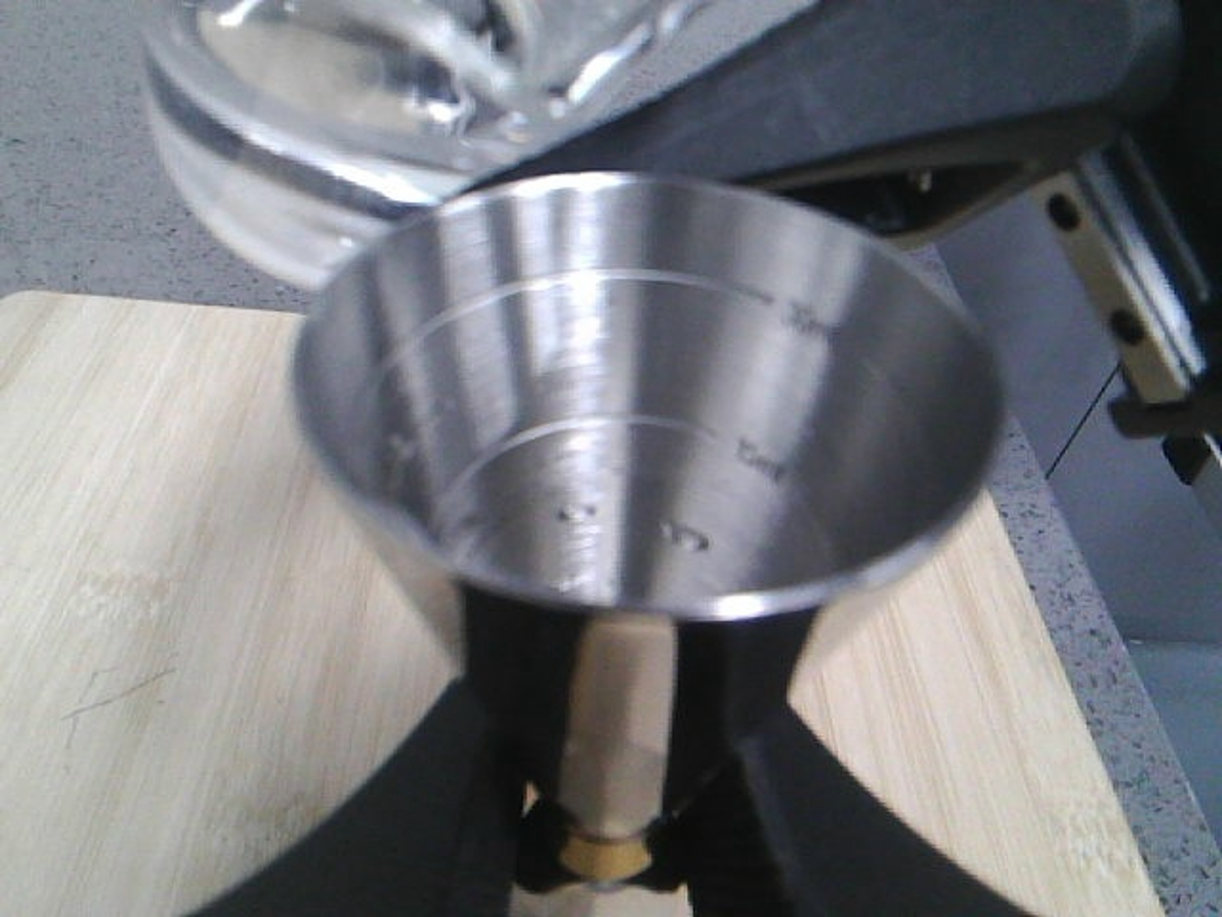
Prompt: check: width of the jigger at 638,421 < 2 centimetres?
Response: No.

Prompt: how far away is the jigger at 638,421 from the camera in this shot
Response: 10.7 centimetres.

